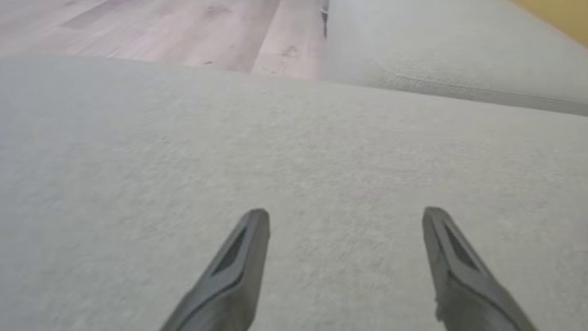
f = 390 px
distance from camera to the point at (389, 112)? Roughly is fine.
The estimated depth of the point at (389, 112) from the camera is 35 centimeters.

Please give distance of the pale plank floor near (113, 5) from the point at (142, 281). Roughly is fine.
From the pale plank floor near (113, 5) to the point at (142, 281) it is 195 centimeters.

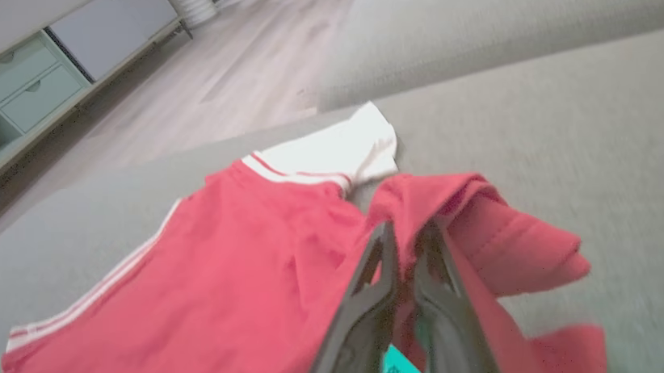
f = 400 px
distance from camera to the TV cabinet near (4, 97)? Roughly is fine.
The estimated depth of the TV cabinet near (4, 97) from the camera is 196 centimeters.

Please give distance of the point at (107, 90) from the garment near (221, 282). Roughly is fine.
From the point at (107, 90) to the garment near (221, 282) it is 299 centimeters.

